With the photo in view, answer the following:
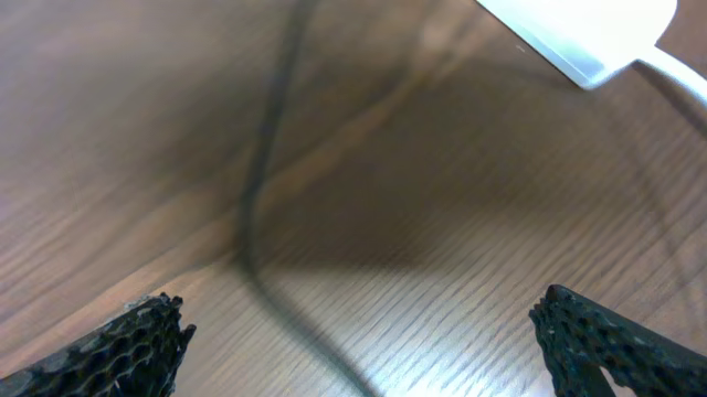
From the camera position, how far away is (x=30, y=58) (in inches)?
9.44

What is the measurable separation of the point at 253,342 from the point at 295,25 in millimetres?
194

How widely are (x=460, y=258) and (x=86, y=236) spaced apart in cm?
21.7

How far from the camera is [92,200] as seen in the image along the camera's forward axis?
0.216 m

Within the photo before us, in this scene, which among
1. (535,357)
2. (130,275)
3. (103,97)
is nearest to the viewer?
(535,357)

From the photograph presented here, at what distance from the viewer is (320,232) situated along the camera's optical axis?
0.202 metres

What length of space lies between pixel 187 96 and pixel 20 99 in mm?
114

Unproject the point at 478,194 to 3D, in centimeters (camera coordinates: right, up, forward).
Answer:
(7.2, 0.1, 20.0)

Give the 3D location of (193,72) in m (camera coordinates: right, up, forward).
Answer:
(-0.101, 0.080, 0.229)

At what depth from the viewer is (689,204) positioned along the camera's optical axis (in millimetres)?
189

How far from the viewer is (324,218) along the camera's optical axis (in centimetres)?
20.4

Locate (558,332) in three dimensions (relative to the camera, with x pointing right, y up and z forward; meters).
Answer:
(0.050, -0.033, 0.086)

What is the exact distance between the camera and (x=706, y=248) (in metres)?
0.184

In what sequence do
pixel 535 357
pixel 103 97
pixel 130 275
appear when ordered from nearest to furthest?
pixel 535 357 < pixel 130 275 < pixel 103 97

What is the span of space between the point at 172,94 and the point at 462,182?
0.187 meters

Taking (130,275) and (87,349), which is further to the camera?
(130,275)

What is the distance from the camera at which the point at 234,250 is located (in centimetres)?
20.4

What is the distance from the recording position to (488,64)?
215mm

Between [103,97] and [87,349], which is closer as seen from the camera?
[87,349]

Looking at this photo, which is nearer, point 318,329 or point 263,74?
point 318,329

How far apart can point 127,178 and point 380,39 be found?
0.585 ft

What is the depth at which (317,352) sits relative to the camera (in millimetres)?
189
